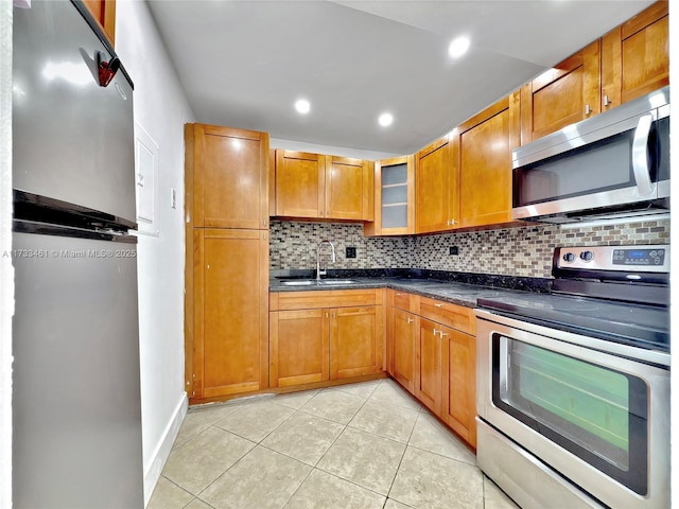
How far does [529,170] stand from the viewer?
155cm

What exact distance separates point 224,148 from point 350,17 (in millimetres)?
1293

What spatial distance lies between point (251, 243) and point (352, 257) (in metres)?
1.27

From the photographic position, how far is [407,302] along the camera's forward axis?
2275 millimetres

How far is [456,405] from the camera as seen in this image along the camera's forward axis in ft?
5.64

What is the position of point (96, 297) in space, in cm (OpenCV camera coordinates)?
(-51, 9, 58)

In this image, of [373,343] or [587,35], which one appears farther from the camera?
[373,343]

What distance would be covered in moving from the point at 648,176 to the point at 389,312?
1.86 metres

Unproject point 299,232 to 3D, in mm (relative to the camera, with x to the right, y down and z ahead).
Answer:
(-428, -234, 2969)

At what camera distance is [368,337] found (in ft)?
8.36

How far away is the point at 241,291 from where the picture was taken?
2.22 metres

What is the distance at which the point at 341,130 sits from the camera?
2.80m

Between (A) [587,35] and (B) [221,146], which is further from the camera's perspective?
(B) [221,146]

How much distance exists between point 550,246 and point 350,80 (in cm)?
177

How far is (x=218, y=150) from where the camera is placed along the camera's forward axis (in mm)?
2188

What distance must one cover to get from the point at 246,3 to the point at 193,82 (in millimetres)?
867

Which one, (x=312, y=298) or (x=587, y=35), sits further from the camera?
(x=312, y=298)

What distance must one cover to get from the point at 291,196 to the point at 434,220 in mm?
1327

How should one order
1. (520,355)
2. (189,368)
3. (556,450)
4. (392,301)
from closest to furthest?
(556,450) < (520,355) < (189,368) < (392,301)

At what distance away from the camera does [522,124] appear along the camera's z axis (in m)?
1.62

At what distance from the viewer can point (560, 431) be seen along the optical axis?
1.14 meters

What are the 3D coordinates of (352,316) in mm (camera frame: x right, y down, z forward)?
(120, 562, 2500)

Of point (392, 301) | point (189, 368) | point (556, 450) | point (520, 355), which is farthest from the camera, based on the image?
point (392, 301)
